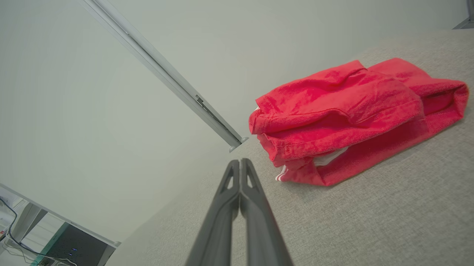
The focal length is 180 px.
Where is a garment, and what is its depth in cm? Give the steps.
Pixel: (351, 114)
Endpoints: (268, 152), (434, 78)
Size in pixels = sqrt((434 - 268)^2 + (152 - 78)^2) = 182 px
True size: about 18.1 cm
Depth = focal length * true size / size in pixels = 180 * 18.1 / 182 = 17.9 cm
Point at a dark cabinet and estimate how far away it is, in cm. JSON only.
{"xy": [78, 247], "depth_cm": 164.4}
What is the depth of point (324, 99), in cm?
20.3
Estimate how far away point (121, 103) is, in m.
0.71
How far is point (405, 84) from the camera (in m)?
0.18
